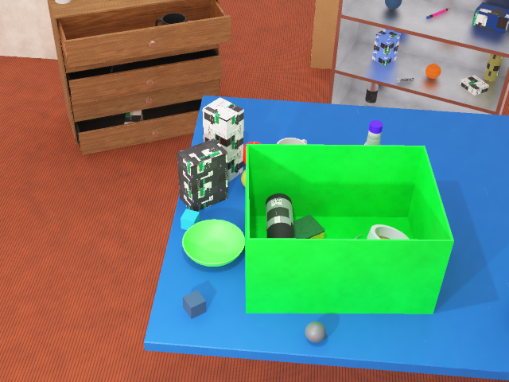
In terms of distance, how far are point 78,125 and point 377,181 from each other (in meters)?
1.81

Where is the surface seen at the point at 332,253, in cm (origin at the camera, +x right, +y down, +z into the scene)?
(15.3, 12.2, 143.1)

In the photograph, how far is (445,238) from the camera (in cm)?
145.3

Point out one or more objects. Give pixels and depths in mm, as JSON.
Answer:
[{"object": "box", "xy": [226, 131], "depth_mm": 1751}, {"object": "bowl", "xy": [213, 243], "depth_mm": 1695}]

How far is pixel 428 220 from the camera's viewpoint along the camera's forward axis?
1586 mm

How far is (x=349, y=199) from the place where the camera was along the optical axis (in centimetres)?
173.6

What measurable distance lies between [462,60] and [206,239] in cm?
182.5

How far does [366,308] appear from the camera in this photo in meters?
1.54

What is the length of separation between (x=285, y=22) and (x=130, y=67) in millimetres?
1136

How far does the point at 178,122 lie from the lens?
307.2cm

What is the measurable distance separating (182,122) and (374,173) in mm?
1530

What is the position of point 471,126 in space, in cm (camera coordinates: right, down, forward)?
(61.4, -18.1, 206.8)

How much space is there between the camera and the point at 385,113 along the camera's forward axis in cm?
210.8

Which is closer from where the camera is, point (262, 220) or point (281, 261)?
point (281, 261)

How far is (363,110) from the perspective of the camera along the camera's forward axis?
83.36 inches

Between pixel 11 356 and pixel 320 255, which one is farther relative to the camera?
pixel 11 356

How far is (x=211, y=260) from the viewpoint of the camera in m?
1.65

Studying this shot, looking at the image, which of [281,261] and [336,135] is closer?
[281,261]
